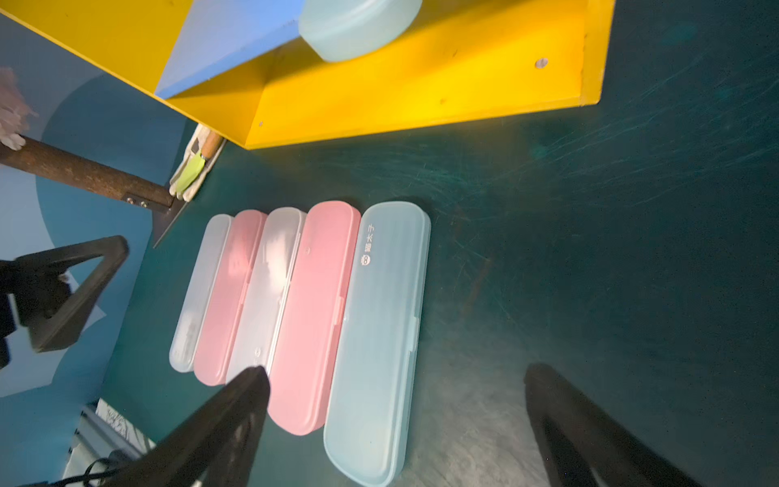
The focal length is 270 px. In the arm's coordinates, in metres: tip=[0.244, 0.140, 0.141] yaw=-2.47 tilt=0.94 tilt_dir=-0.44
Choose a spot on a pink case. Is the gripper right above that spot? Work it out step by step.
Pink case: at (301, 372)
Going straight down, the gripper lands at: (486, 358)
Offset right in the image ≈ -0.177 m
Offset up in the image ≈ -0.019 m
Image right, in the arm's axes = (cos(yaw), sin(yaw)) = (cos(-2.47), sin(-2.47)) = (-0.783, -0.622)
Image up, in the arm's axes = (-sin(yaw), cos(yaw)) = (0.622, -0.783)
Move = offset right × image right + offset up × image up = -0.177 × (-0.783, -0.622) + (-0.019) × (0.622, -0.783) = (0.127, 0.125) m
New position = tip + move = (0.244, 0.140) + (0.127, 0.125) = (0.371, 0.265) m
Distance to move = √(0.127² + 0.125²) = 0.178 m
Lined up (within 0.02 m)? 0.178 ≥ 0.02, so no
